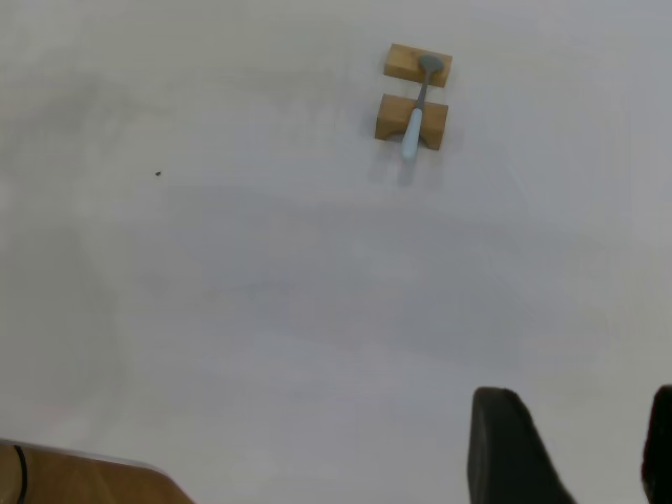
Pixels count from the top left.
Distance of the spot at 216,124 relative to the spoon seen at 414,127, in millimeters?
It's about 180 millimeters.
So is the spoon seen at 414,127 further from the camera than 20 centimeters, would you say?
Yes
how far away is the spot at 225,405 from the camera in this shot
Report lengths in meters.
Roughly 0.466 meters.
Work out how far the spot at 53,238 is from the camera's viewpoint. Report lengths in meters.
I'd say 0.526 meters.
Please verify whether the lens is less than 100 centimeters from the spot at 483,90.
Yes
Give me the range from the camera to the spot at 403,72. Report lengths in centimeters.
Close to 61.4 centimeters.
